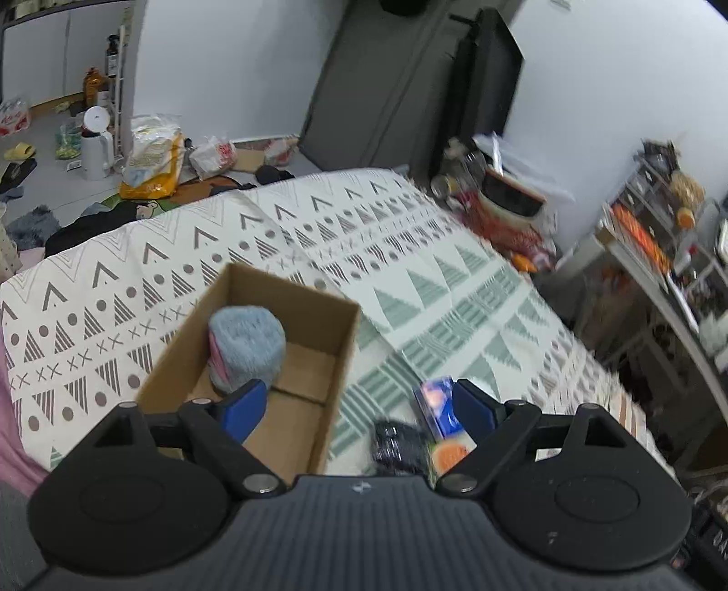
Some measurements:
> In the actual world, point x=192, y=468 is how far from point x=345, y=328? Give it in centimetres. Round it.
31 centimetres
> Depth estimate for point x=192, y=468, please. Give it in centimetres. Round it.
6 centimetres
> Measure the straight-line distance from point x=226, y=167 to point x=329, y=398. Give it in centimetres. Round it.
129 centimetres
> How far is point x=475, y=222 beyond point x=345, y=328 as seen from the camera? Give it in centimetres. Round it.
37 centimetres
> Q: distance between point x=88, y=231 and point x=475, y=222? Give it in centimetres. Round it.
107 centimetres
